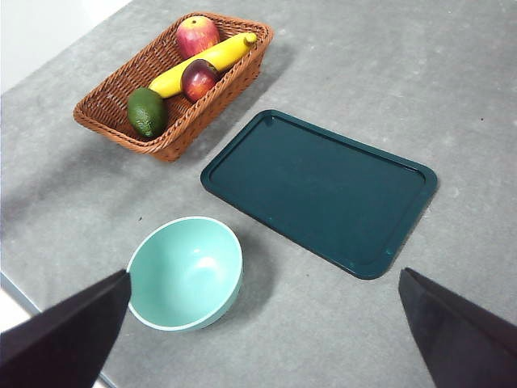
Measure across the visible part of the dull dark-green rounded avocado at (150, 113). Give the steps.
Physical size ≈ 5.6 cm
Endpoints: (127, 113), (167, 113)
Size in pixels = 167 - 127 = 40 px
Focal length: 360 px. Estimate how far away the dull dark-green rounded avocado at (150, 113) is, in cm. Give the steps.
Distance = focal length * physical size / size in pixels = 360 * 5.6 / 40 = 50.4 cm
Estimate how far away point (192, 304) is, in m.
0.386
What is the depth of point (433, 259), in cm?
37.6
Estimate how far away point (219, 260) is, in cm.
40.6
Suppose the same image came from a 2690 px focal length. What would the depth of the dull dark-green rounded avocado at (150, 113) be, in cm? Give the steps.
Distance = focal length * physical size / size in pixels = 2690 * 5.6 / 40 = 376.6 cm
